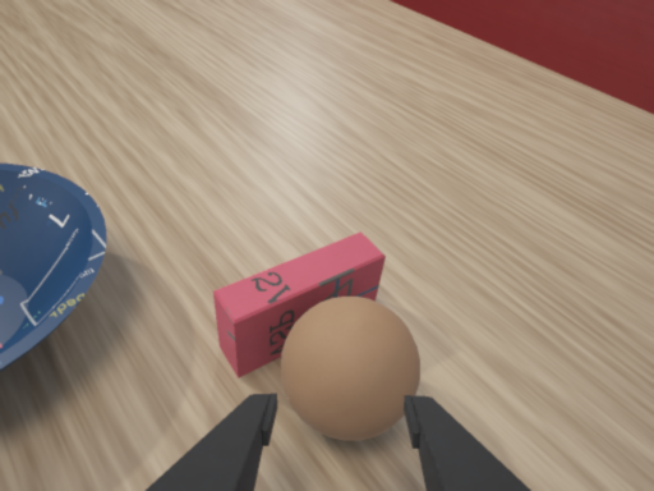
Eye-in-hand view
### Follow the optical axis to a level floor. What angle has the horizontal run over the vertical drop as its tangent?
47°

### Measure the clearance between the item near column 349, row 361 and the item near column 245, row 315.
0.4 centimeters

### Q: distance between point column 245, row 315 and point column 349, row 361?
3.7 centimeters

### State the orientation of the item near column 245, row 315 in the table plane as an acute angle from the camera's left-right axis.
34°

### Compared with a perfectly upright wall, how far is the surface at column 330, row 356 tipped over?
55°

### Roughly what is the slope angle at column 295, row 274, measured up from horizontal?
0°

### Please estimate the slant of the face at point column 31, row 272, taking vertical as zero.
50°

